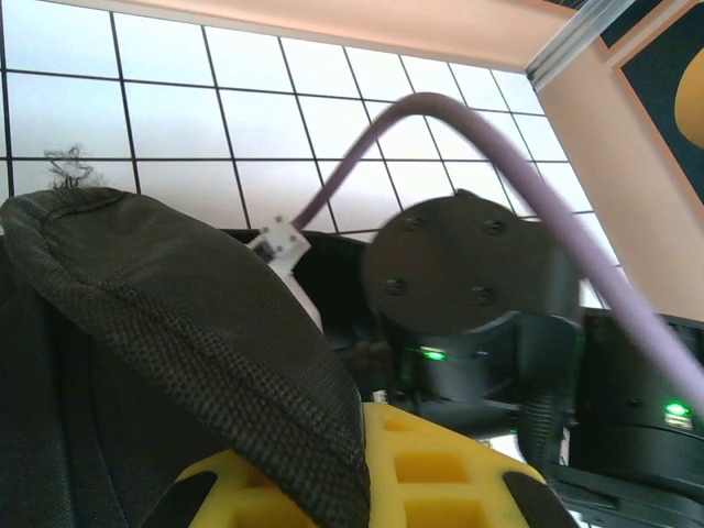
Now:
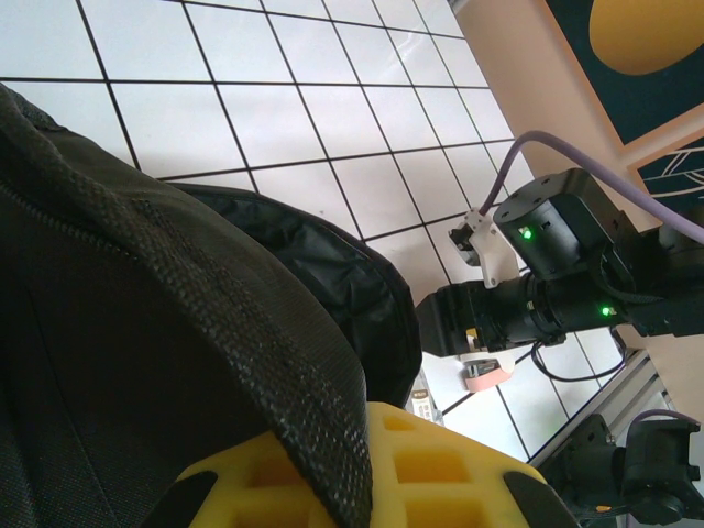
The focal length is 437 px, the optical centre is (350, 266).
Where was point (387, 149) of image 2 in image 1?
hidden
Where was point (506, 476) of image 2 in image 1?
on the gripper
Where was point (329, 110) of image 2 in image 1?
[411, 183]
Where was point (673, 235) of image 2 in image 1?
moved
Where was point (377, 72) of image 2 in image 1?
[458, 148]
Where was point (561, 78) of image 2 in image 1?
[644, 153]
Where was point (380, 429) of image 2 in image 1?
on the gripper
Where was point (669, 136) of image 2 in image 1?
out of view
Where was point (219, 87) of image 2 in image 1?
[319, 163]
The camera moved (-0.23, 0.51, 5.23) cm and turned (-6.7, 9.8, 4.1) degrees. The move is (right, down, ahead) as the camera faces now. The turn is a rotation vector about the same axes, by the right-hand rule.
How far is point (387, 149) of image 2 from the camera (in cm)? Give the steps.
In image 1: hidden, so can't triangulate
Depth ~ 54.8 cm
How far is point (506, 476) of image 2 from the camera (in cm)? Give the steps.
In image 1: it moves with the camera, so can't triangulate
Depth ~ 6.3 cm
